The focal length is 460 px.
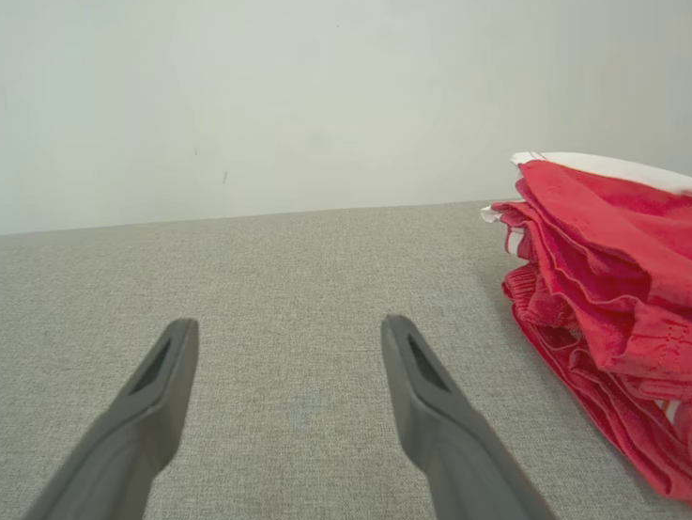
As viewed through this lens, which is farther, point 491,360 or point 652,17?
point 652,17

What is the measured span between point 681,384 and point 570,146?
0.526 metres

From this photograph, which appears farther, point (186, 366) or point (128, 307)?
point (128, 307)

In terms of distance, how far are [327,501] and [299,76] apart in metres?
0.521

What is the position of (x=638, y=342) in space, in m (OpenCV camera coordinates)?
(0.106, 0.030, 0.172)

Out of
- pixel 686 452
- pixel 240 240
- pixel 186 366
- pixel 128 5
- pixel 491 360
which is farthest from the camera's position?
pixel 128 5

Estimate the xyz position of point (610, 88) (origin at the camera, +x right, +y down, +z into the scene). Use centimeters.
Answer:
(32.0, -20.6, 60.9)

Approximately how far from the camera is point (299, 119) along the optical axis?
0.609m

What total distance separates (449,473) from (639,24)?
67.1 centimetres

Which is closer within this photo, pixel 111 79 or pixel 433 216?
pixel 433 216

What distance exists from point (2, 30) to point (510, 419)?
0.696m

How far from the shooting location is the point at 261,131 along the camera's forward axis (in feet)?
2.009

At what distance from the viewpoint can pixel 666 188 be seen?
0.271 meters

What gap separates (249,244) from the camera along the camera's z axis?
396mm

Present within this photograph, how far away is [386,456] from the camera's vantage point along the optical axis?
200 mm

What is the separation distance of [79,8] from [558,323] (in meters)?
0.617

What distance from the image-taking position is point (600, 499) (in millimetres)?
183

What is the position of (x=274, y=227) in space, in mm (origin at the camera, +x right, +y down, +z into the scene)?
(-68, -31, 435)

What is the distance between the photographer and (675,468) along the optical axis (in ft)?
0.598

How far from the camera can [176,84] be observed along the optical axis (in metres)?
0.584

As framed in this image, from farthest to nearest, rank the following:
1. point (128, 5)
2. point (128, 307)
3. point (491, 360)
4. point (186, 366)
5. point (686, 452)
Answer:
point (128, 5)
point (128, 307)
point (491, 360)
point (686, 452)
point (186, 366)

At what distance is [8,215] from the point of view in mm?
641

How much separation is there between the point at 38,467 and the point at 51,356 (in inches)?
3.29
